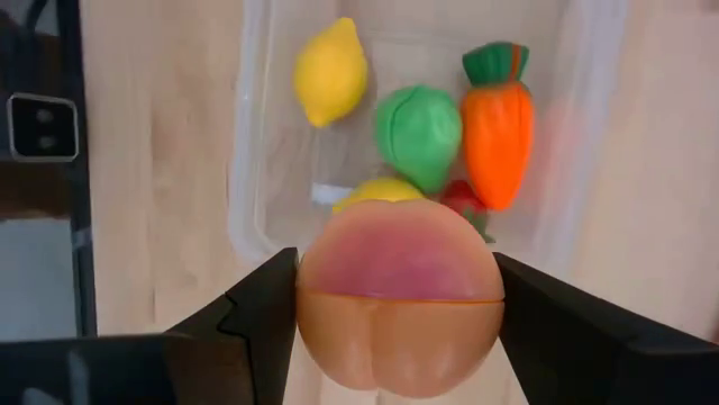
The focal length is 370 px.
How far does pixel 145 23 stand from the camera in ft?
0.853

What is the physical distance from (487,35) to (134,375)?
0.246 metres

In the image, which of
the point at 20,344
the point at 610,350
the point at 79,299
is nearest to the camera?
the point at 20,344

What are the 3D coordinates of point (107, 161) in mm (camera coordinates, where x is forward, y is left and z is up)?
(282, 194, 34)

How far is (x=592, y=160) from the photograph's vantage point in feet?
0.735

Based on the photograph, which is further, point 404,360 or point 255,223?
point 255,223

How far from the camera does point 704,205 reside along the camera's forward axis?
21.7cm

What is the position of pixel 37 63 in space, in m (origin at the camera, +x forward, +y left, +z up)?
(0.252, 0.223, 0.099)

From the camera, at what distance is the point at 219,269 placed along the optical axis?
0.280 metres

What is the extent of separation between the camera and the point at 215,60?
256 millimetres

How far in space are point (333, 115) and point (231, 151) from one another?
0.310 ft

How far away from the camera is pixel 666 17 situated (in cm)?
20.7

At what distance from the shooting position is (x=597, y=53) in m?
0.215

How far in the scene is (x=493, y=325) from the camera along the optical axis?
0.084 metres

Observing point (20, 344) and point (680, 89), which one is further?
point (680, 89)

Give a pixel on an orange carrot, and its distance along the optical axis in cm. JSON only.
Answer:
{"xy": [498, 124], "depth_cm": 19.5}

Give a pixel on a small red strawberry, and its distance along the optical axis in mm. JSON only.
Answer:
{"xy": [461, 197], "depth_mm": 211}

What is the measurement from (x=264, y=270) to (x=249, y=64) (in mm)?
204

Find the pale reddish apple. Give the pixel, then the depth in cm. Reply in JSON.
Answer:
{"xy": [400, 298], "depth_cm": 7.8}
